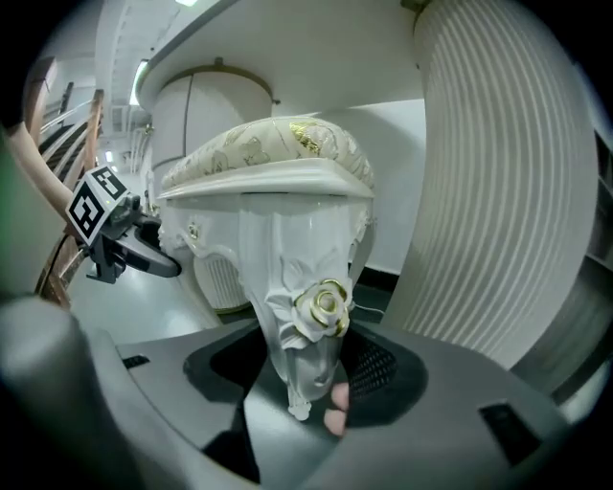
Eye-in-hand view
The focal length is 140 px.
The distance between the lens and the spot at pixel (418, 185) is 14 inches.
Of the spot at pixel (416, 201) and the spot at pixel (388, 221), nearest the camera position is the spot at pixel (416, 201).
The estimated depth of the spot at pixel (300, 259) from the camera is 3 inches.
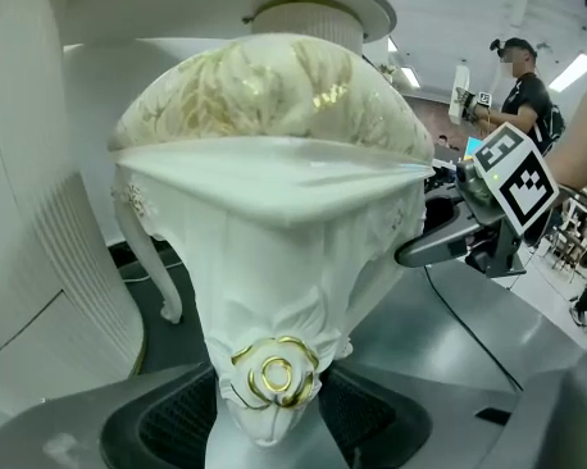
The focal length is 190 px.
The distance between the lens and the spot at pixel (353, 414) is 2 inches.
The estimated depth of the spot at pixel (358, 381) from the camera is 2 inches.
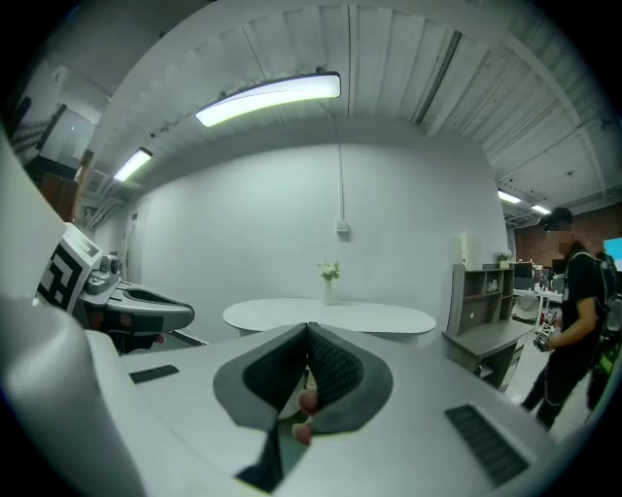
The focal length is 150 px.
The distance between the lens and the spot at pixel (353, 264) is 42 inches.
The estimated depth of the spot at pixel (285, 207) from the camera is 47 inches.
